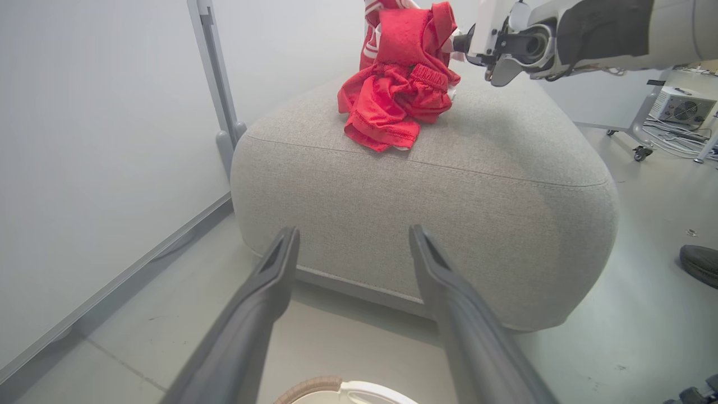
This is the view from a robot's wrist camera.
[INFO] lens-to-metal post near (215,73) distance (meters): 0.652
[INFO] the clothing near (392,95)/the pale grey partition panel near (84,169) closer to camera: clothing
[INFO] nearer item, pixel (70,173) vs pixel (571,225): pixel (571,225)
[INFO] range to pixel (264,22) (meters): 0.760
[INFO] depth at pixel (660,36) (meters): 0.208
[INFO] the seat near (421,196) camera distance (meters): 0.343
[INFO] pixel (170,301) vs pixel (593,243) nearer camera: pixel (593,243)
